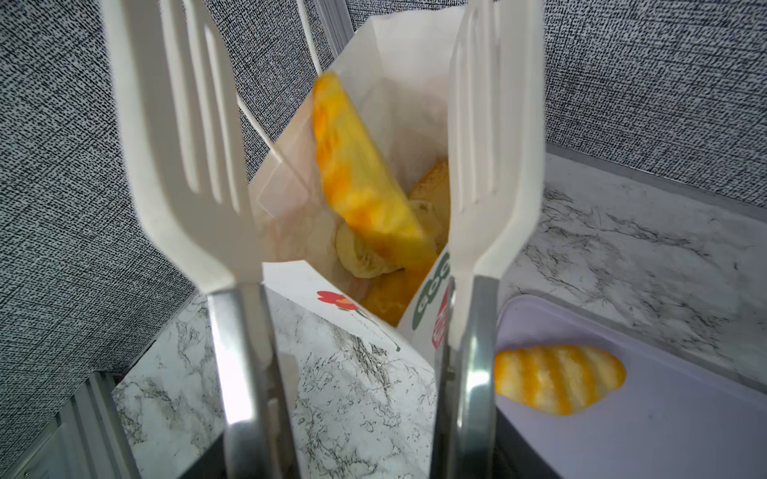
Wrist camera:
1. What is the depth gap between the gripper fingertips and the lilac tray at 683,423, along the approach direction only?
8.3 cm
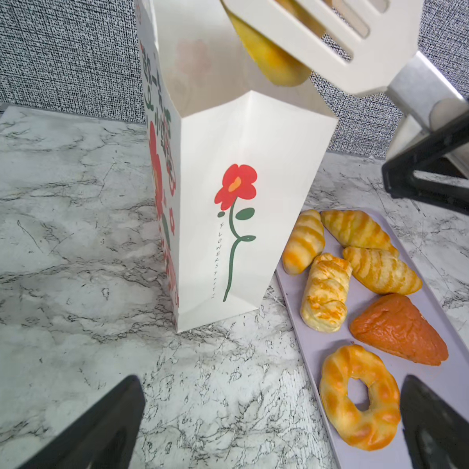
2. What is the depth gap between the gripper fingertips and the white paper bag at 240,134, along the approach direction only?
11.1 cm
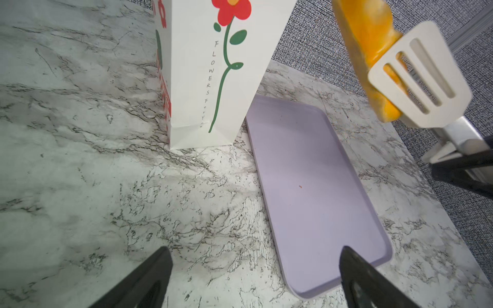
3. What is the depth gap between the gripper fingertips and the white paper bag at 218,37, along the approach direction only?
13.8 cm
